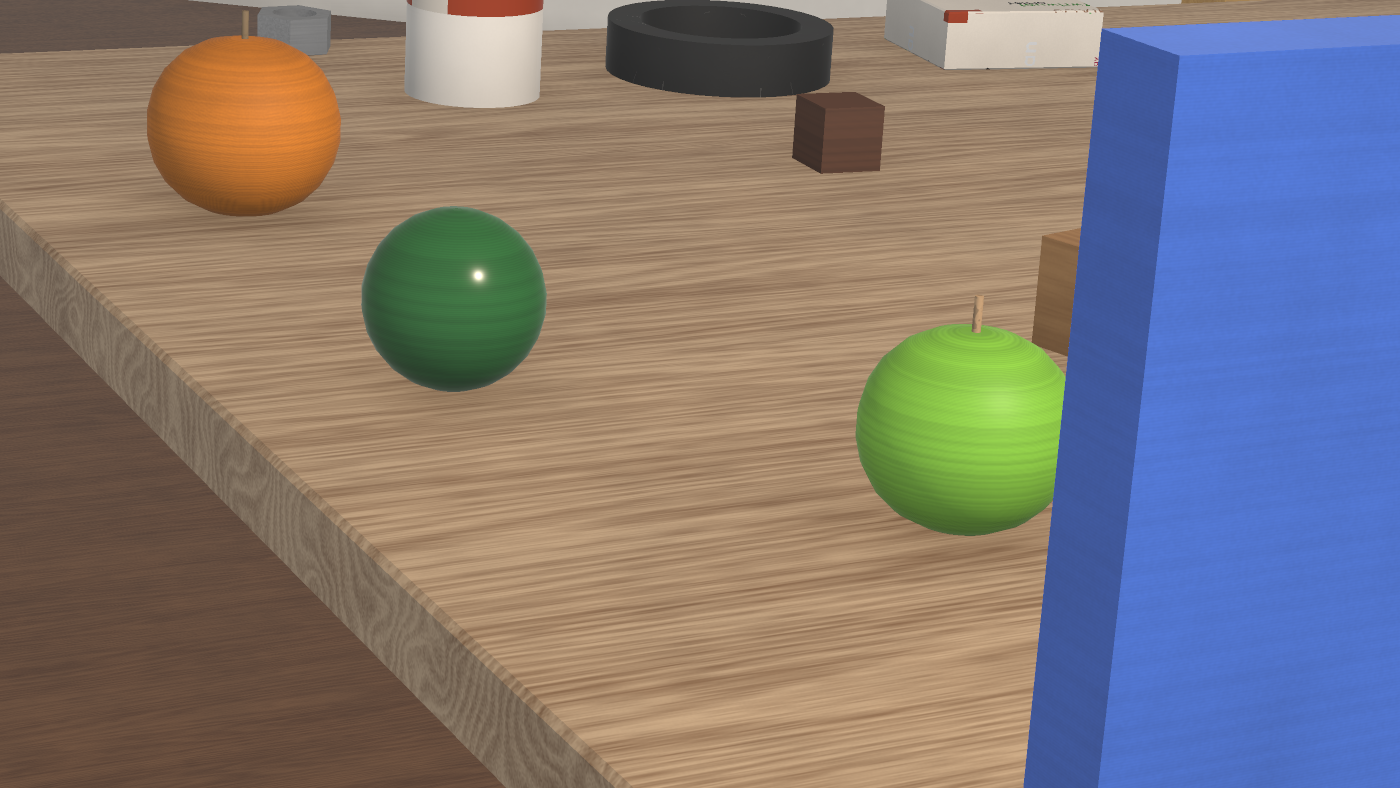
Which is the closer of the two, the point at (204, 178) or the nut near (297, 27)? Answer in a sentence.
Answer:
Of the point at (204, 178) and the nut near (297, 27), the lower depth value goes to the point at (204, 178).
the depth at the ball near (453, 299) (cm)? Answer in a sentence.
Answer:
Measured from the camera, the ball near (453, 299) is 87.9 centimetres away.
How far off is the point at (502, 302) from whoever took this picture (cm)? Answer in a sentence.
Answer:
The camera sees the point at (502, 302) at a depth of 88.4 centimetres.
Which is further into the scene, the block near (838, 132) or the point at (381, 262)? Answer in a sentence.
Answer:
Given the block near (838, 132) and the point at (381, 262), the farther one from the lens is the block near (838, 132).
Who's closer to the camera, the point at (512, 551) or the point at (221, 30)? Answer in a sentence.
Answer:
Between the point at (512, 551) and the point at (221, 30), the one more in the foreground is the point at (512, 551).
